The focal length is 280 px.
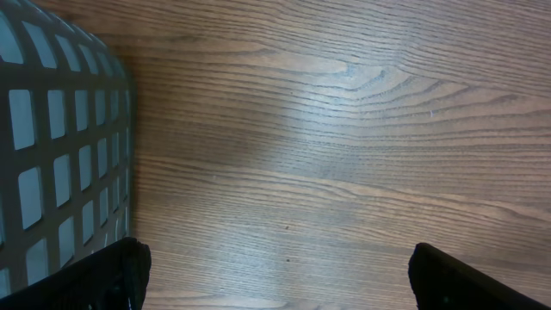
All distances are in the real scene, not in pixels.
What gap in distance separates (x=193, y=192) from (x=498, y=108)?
335 millimetres

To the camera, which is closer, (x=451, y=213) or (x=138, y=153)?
(x=138, y=153)

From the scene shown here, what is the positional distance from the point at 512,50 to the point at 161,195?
0.391 metres

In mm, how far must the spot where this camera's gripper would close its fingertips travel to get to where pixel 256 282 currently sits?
265

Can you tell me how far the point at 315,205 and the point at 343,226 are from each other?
43 millimetres

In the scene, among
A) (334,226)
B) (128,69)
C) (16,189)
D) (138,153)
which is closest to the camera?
(16,189)

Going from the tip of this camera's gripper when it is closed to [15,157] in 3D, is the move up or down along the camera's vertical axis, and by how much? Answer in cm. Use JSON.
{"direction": "up", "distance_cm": 3.3}

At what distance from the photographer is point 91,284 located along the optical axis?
71mm

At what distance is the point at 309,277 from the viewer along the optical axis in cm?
33.3

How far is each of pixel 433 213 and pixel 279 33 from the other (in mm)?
261

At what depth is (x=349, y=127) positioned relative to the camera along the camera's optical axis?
291 mm

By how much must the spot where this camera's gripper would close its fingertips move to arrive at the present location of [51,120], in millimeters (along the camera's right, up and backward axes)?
(-108, 51, -39)

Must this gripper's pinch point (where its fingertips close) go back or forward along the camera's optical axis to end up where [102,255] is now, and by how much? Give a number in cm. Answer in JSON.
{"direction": "back", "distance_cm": 1.8}

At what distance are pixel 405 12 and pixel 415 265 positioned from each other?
0.843 feet

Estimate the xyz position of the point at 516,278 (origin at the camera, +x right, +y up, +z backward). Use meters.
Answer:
(0.299, -0.153, -0.346)

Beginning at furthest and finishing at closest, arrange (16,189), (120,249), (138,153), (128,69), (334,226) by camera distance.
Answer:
(334,226)
(138,153)
(128,69)
(16,189)
(120,249)

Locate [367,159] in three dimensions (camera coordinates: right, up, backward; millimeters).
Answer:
(97, -4, -300)

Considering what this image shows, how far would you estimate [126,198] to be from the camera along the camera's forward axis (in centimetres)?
27.4

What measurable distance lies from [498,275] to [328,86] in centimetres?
31.9

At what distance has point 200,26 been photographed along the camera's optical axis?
26.1cm

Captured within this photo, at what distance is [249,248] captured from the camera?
12.61 inches

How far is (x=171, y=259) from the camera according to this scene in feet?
1.051

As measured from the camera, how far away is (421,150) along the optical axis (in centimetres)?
30.0

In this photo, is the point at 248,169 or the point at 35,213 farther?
the point at 248,169

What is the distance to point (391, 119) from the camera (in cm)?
29.0

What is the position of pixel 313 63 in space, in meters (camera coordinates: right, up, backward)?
(0.036, 0.090, -0.273)

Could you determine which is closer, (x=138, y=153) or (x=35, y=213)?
(x=35, y=213)
